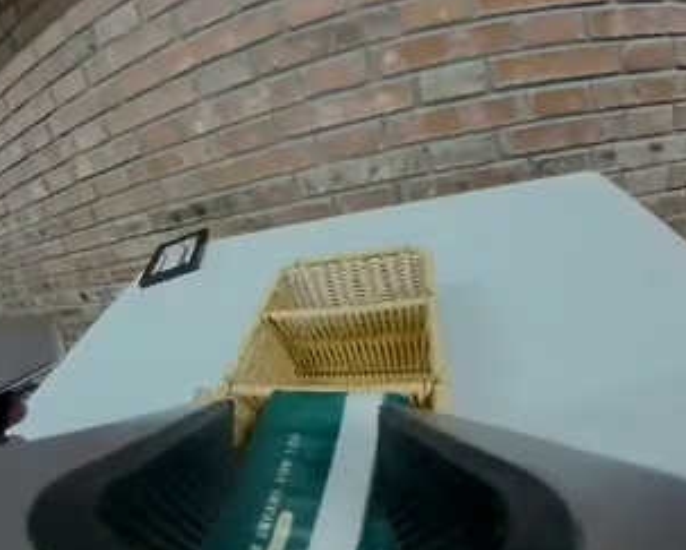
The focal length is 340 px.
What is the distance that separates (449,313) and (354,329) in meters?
0.132

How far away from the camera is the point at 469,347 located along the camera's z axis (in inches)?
11.19

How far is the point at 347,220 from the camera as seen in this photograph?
0.541m

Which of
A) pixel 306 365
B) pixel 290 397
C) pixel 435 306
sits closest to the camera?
pixel 290 397

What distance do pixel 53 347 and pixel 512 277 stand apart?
37.3cm

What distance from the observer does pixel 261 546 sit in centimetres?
11.2

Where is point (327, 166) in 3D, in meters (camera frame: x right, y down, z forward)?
(-0.027, -0.195, 0.593)

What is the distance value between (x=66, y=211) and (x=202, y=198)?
0.432m

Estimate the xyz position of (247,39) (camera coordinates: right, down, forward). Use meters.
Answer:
(-0.150, -0.387, 0.473)

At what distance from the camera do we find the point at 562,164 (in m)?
0.546

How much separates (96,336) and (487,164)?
0.700m

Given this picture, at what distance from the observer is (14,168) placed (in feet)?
2.142

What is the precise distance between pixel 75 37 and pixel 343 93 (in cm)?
55.8

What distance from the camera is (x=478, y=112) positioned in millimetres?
513

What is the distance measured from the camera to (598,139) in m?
0.511

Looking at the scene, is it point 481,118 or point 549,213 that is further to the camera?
point 481,118

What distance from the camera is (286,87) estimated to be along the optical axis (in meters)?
0.517

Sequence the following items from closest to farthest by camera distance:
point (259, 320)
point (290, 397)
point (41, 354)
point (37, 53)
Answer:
point (41, 354) < point (290, 397) < point (259, 320) < point (37, 53)

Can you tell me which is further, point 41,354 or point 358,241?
point 358,241

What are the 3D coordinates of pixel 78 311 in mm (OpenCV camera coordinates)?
(-872, 138, 947)

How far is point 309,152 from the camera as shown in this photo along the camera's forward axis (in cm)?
58.1

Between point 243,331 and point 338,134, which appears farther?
point 338,134

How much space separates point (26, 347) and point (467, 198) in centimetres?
52.5
